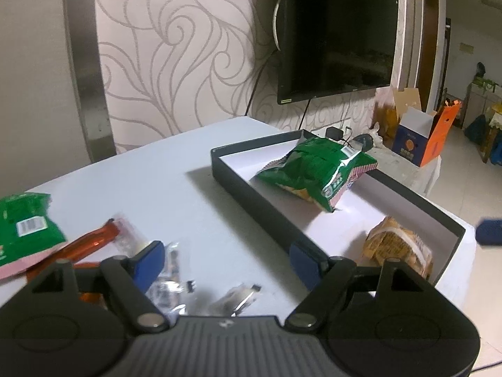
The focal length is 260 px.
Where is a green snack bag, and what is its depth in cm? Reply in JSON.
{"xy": [321, 168], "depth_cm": 25.9}
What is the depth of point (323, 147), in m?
0.277
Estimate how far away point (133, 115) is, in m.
0.533
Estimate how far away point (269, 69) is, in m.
0.701
